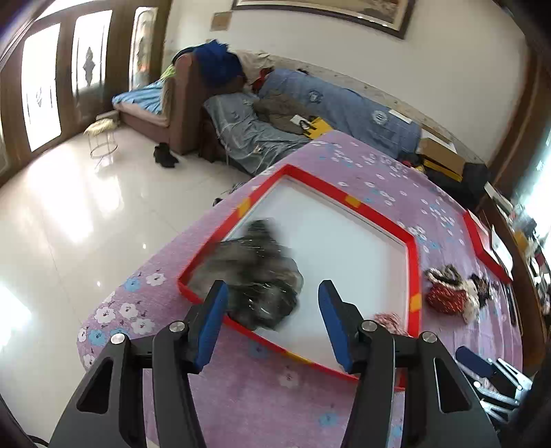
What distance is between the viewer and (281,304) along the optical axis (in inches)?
6.32

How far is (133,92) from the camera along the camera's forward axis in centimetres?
186.3

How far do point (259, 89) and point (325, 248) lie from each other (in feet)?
6.364

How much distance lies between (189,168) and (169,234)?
70.8 cm

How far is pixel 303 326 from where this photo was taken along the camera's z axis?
0.196 meters

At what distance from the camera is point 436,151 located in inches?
39.85

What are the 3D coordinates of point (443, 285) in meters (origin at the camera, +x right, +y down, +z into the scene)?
(0.277, 0.090, 0.256)

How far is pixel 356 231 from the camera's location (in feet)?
1.028

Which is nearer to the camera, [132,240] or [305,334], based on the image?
[305,334]

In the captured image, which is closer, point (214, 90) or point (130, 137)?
point (214, 90)

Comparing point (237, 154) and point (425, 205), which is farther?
point (237, 154)

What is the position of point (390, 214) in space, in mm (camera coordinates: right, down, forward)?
(244, -34, 398)

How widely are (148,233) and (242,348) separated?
121.0cm

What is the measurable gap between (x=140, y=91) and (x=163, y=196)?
6.000ft

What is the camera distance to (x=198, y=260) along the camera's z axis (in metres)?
0.187

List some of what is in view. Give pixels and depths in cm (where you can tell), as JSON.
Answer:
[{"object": "grey-black scrunchie", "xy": [255, 276], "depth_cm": 16.2}, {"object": "white floor", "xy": [129, 189], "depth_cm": 133.0}, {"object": "pink patterned scrunchie", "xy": [389, 321], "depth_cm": 19.4}, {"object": "tiled floor", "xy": [86, 214]}]

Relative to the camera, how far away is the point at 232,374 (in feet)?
0.497

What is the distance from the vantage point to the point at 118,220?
1131 millimetres
